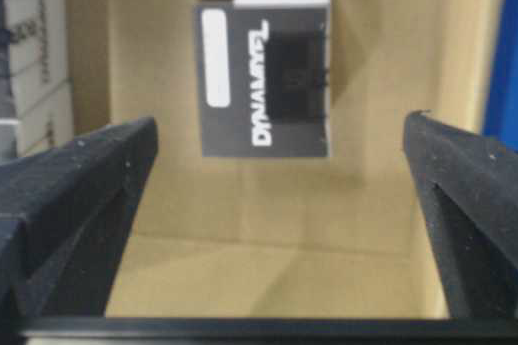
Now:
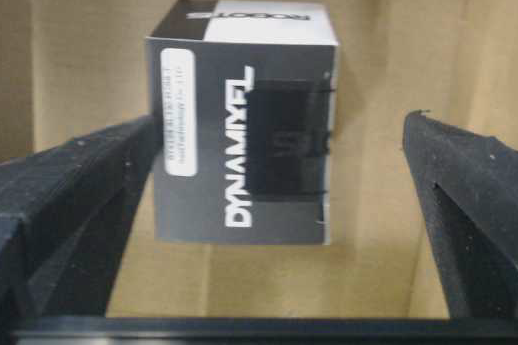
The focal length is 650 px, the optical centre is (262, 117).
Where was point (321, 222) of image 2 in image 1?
[324, 140]
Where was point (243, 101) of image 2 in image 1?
[262, 47]
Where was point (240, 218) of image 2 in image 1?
[263, 137]
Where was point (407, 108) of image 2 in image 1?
[400, 63]
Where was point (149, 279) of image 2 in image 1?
[200, 209]
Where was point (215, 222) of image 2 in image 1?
[245, 141]
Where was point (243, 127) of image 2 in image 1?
[262, 67]
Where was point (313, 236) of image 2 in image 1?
[318, 151]
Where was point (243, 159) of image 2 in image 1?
[263, 92]
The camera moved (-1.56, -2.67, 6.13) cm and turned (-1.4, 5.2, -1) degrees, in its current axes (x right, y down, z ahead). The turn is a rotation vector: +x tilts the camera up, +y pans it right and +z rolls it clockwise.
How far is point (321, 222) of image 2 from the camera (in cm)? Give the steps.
Match in image 1: (324, 140)
Lens distortion: small
Corrected for the turn = (324, 140) rotated by (1.4, -5.2, 1) degrees = (265, 125)
Disparity in y = 125 − 222 = -97 px
Pixels from centre = 125 − 117 = 8 px
Depth = (focal length × move down − pixels from centre × move ahead) / disparity = (650 × (-2.67) − 8 × 6.13) / (-97) = (-1735.5 − 49.04) / (-97) = -1784.54 / (-97) = 18.4 cm
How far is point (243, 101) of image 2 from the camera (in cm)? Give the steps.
Match in image 1: (262, 47)
Lens distortion: small
Corrected for the turn = (262, 47) rotated by (1.4, -5.2, 1) degrees = (204, 30)
Disparity in y = 30 − 101 = -71 px
Pixels from centre = 30 − 117 = -87 px
Depth = (focal length × move down − pixels from centre × move ahead) / disparity = (650 × (-2.67) − (-87) × 6.13) / (-71) = (-1735.5 − (-533.31)) / (-71) = -1202.19 / (-71) = 16.9 cm
